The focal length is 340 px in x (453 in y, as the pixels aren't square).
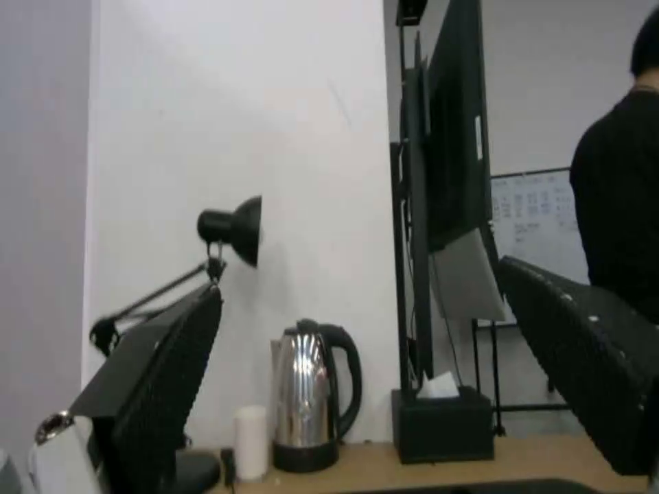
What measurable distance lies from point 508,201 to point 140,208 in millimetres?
2521

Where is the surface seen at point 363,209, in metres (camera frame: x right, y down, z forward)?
(0.087, -0.083, 0.857)

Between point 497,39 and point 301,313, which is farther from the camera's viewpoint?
point 497,39

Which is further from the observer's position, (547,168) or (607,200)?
(547,168)

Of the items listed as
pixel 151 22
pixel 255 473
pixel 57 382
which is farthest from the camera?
pixel 151 22

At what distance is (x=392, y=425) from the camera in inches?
32.32

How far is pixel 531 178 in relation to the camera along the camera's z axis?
2.529m

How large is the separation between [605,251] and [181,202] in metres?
1.310

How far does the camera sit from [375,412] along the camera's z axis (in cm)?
82.7

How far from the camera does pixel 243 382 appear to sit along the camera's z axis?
85.1cm

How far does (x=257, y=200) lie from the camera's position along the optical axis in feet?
2.269

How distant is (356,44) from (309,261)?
45.7cm

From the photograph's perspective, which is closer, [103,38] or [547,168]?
[103,38]

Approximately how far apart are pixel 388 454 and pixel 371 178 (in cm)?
49.9

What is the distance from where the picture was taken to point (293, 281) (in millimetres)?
859

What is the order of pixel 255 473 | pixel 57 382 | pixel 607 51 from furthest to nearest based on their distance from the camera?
pixel 607 51, pixel 57 382, pixel 255 473

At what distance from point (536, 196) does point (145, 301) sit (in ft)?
8.926

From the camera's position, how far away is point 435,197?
3.303 feet

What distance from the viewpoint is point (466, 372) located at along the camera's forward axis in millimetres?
2743

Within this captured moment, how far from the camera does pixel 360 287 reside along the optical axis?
0.846m

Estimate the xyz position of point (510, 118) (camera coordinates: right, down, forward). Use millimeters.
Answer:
(1504, -843, 2742)

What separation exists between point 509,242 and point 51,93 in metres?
2.710

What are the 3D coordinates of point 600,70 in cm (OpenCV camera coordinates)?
(215.4, -109.6, 260.6)
